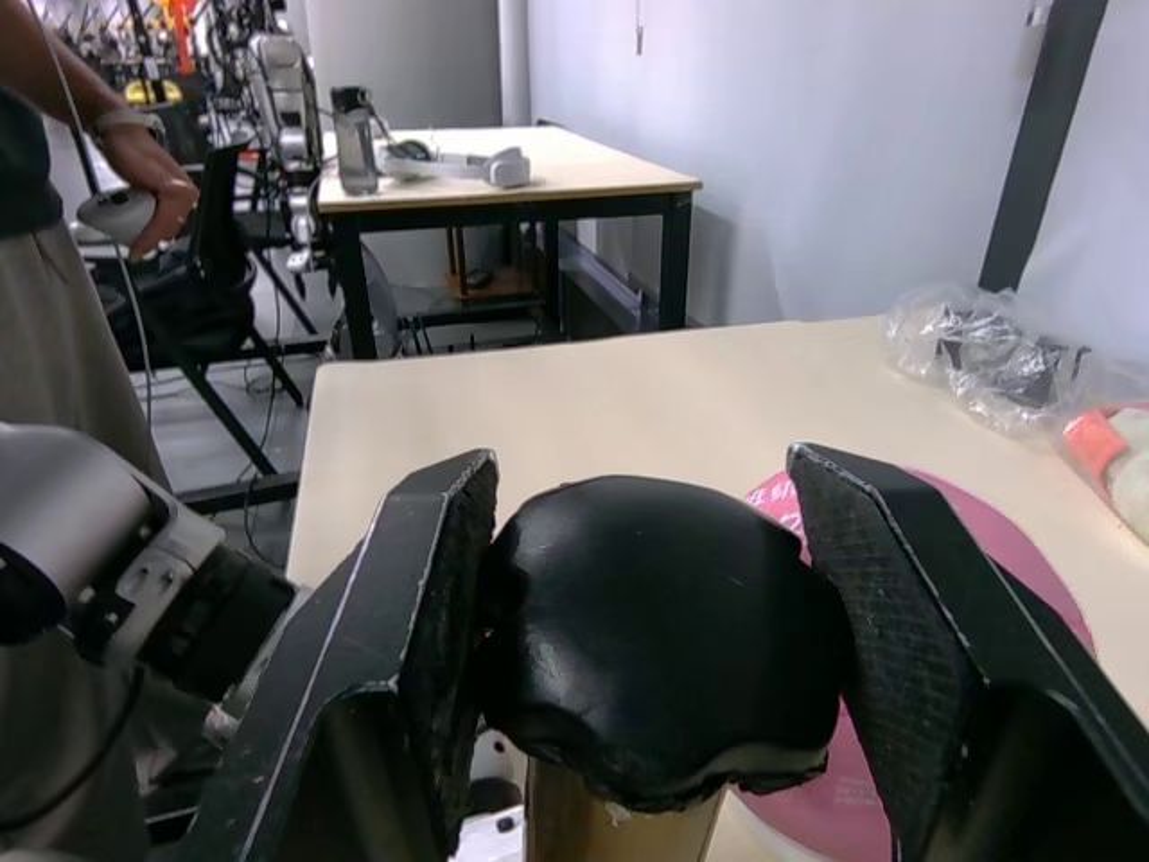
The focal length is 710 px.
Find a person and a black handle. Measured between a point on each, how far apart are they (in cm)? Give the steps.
Person: at (63, 307), depth ~ 75.5 cm
Black handle: at (656, 638), depth ~ 7.0 cm
Offset in the image plane ~ 57.6 cm
Depth offset = 75.5 - 7.0 = 68.5 cm
Distance = sqrt(offset in the image plane**2 + depth offset**2) = sqrt(57.6**2 + 68.5**2) = 89.5 cm
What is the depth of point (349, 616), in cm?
6.3
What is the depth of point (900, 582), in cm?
6.8
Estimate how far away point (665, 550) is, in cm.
7.9
